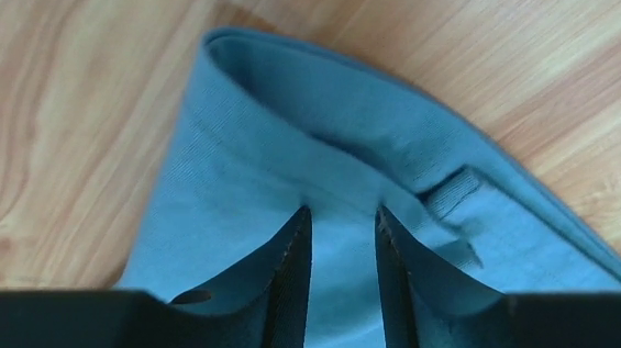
Straight-line range from the fingertips to the cloth at column 289, row 124: 1.5 inches.
